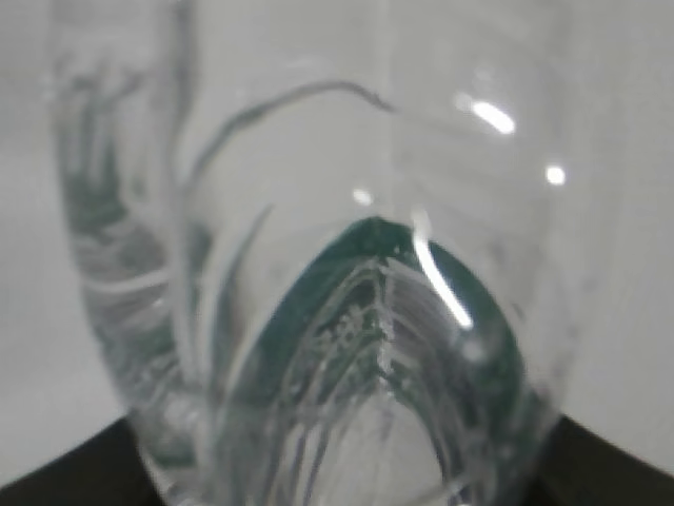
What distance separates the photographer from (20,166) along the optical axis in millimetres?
210

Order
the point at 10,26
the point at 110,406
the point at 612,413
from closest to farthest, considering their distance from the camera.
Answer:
1. the point at 10,26
2. the point at 110,406
3. the point at 612,413

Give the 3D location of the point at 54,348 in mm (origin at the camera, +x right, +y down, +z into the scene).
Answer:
(-131, 52, 239)

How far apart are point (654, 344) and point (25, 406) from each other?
14.67 inches

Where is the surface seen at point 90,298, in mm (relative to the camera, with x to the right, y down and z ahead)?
(-123, 32, 256)

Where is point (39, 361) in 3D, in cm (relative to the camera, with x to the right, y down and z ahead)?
(-13.3, 5.6, 23.2)

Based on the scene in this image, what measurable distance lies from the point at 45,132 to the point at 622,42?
0.372m

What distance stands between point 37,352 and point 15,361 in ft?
0.037

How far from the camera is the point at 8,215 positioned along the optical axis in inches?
8.22

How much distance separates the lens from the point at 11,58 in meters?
0.200

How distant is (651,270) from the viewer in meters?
0.363

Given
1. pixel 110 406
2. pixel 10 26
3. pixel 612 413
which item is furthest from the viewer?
pixel 612 413

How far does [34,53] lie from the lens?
0.689 ft

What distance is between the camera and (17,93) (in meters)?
0.205

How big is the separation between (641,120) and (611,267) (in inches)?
4.17

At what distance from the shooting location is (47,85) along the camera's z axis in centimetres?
21.9

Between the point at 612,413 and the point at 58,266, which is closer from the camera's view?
the point at 58,266

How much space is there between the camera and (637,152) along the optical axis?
14.58 inches

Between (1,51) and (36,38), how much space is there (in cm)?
1.8

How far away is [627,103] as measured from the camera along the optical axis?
0.372 meters

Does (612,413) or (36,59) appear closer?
(36,59)

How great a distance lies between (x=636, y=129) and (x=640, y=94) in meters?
0.025
